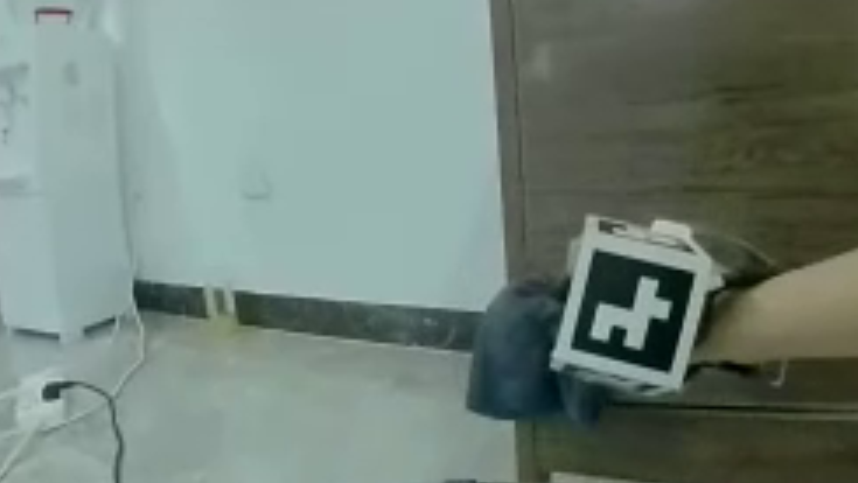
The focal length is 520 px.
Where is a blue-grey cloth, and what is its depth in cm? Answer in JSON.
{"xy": [509, 386], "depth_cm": 40.9}
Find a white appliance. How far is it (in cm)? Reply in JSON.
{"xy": [43, 57], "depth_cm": 111.9}
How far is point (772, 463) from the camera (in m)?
0.389
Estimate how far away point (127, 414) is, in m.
0.831
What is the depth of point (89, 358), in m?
1.073
